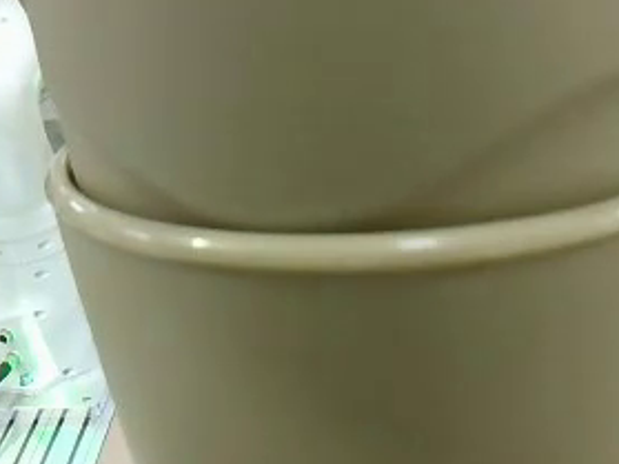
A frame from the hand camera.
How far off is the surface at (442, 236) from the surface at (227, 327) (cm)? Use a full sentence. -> In the real scene, the surface at (227, 327) and the surface at (442, 236) are separated by 2.0 centimeters, point to point.
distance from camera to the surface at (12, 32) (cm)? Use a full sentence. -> The z-distance from the camera to the surface at (12, 32) is 74.3 centimeters.
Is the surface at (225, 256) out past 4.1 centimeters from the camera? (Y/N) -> Y
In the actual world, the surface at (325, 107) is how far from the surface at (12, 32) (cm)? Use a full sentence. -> The straight-line distance between the surface at (325, 107) and the surface at (12, 32) is 77.0 centimeters.
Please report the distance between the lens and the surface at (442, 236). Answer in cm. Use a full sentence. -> In camera coordinates, the surface at (442, 236) has a depth of 6.0 centimeters.
